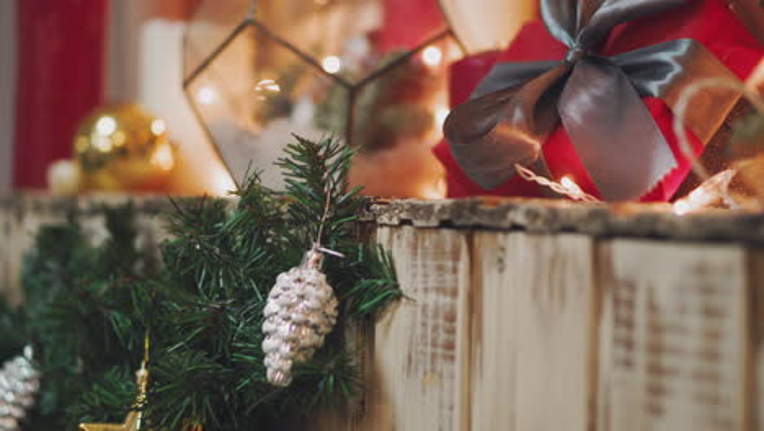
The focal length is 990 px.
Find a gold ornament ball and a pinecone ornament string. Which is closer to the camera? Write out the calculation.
Gold ornament ball: at (123, 149), depth ≈ 78.7 cm
Pinecone ornament string: at (297, 317), depth ≈ 50.1 cm
Depths: 50.1 < 78.7
Closer to the camera: pinecone ornament string
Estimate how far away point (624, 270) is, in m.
0.447
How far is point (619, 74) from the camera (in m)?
0.521
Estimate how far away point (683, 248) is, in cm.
43.2
